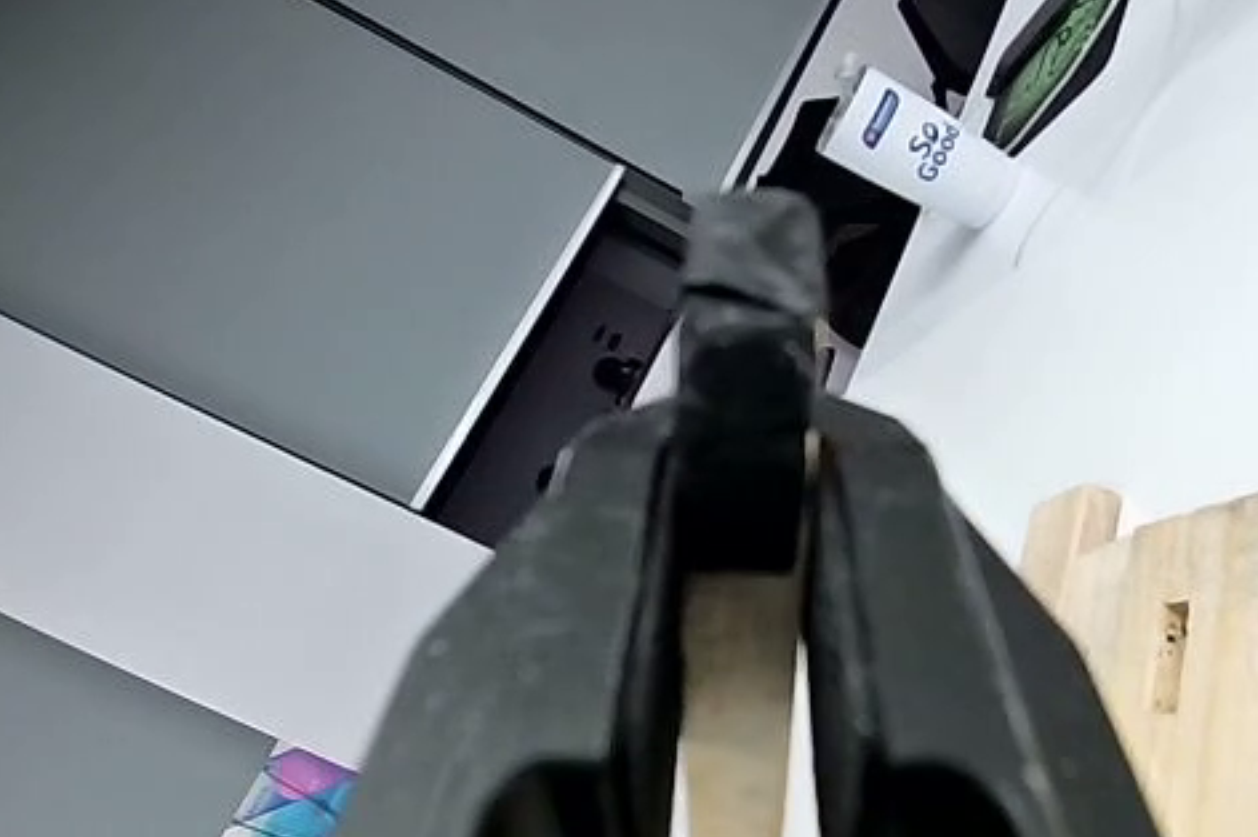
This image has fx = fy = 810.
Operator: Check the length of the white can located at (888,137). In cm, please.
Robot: 16.9 centimeters end to end.
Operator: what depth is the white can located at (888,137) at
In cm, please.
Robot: Somewhere near 70.2 centimeters.
